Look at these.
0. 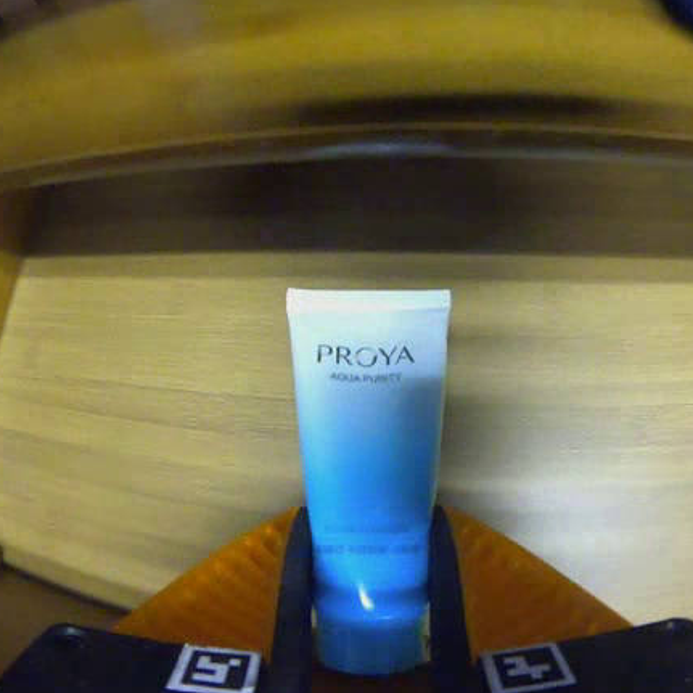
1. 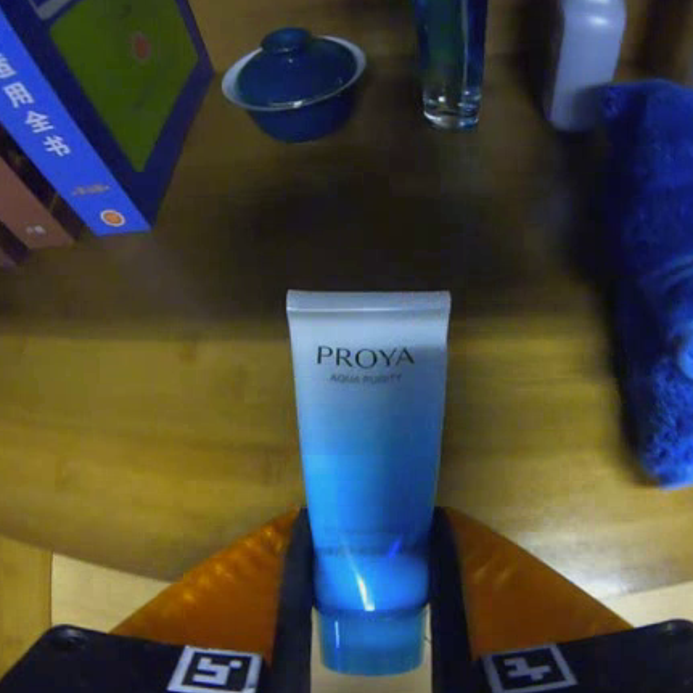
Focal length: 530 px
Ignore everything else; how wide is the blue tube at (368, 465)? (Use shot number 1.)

Roughly 1.2 inches

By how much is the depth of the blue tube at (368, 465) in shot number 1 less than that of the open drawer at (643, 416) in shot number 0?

3.1 inches

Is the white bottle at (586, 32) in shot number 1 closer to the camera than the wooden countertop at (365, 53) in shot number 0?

No

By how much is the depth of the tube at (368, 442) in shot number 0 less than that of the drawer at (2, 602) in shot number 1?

3.9 inches

